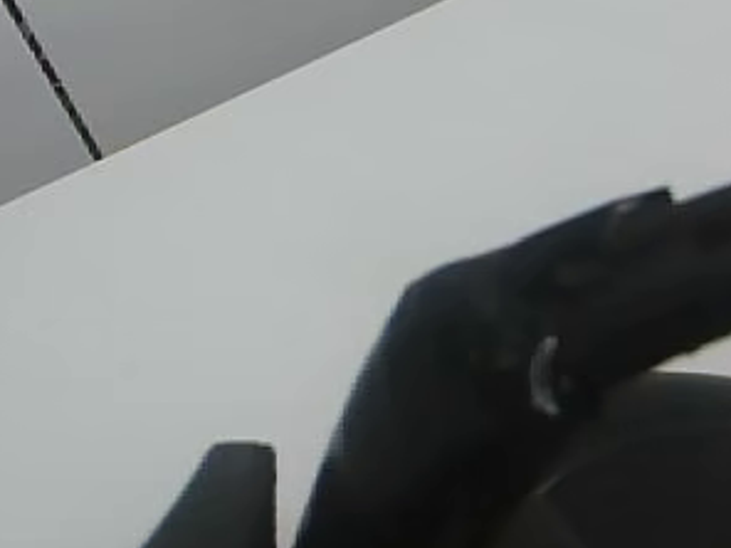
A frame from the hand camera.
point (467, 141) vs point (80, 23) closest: point (467, 141)
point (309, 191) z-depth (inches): 14.9
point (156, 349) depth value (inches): 13.8
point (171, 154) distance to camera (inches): 16.5
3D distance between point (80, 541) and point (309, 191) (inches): 5.0
